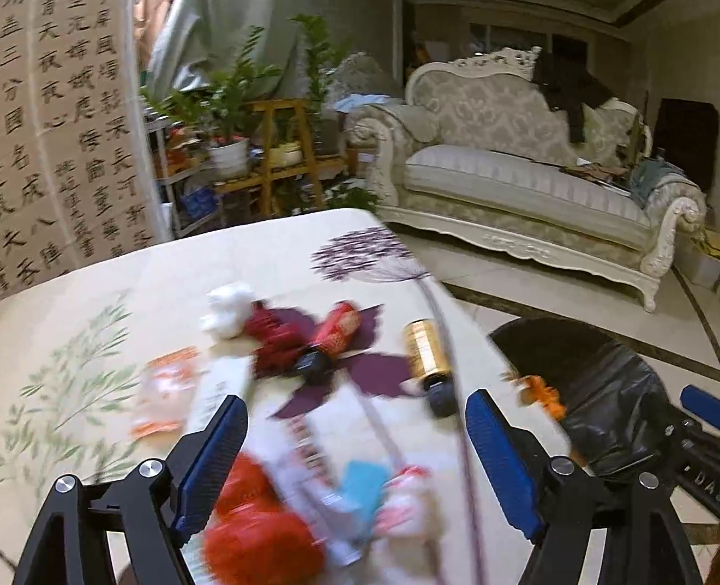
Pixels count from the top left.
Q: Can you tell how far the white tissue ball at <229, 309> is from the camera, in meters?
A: About 0.246 meters
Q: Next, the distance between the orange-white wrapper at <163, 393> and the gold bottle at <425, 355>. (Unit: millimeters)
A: About 176 millimeters
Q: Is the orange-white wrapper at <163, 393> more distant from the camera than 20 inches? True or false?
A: False
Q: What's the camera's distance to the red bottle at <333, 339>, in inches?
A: About 9.1 inches
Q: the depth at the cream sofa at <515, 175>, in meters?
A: About 1.359 meters
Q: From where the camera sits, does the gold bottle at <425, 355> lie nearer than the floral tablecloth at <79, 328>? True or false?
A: True
